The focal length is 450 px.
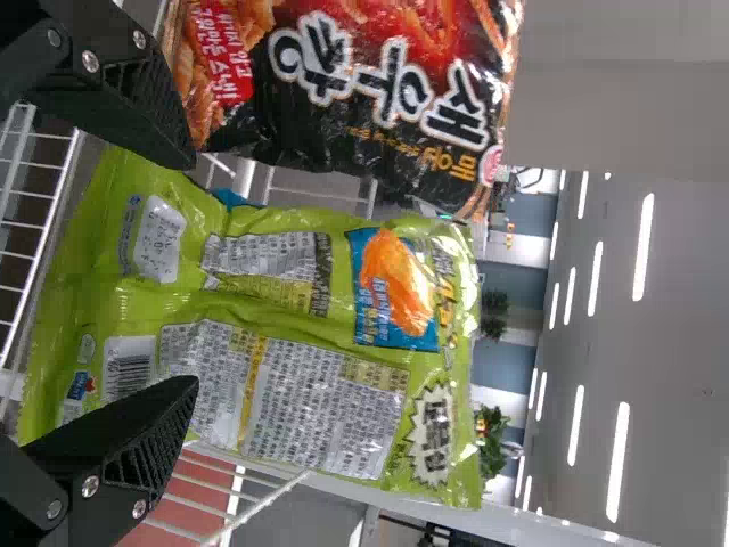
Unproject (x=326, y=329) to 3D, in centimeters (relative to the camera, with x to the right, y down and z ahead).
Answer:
(-2.2, 3.0, 22.6)

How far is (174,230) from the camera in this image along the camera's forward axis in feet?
0.671

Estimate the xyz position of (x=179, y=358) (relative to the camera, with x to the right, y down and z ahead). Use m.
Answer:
(-0.087, 0.040, 0.204)

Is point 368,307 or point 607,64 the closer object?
point 368,307

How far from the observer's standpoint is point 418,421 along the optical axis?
237 millimetres

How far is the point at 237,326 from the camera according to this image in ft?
0.695

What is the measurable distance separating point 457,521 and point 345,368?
0.360ft

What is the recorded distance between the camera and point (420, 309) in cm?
23.9

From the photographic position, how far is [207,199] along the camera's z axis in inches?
9.00

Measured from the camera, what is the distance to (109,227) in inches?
7.80

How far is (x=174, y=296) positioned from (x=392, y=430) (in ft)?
0.414

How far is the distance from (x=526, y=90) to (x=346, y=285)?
1.447 metres

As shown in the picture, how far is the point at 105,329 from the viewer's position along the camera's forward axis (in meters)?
0.188

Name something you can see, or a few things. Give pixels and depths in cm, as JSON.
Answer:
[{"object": "green bag", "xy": [285, 342], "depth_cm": 21.7}]

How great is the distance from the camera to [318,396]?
0.723 feet

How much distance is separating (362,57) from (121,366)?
0.188 m

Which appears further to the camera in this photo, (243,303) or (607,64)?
(607,64)
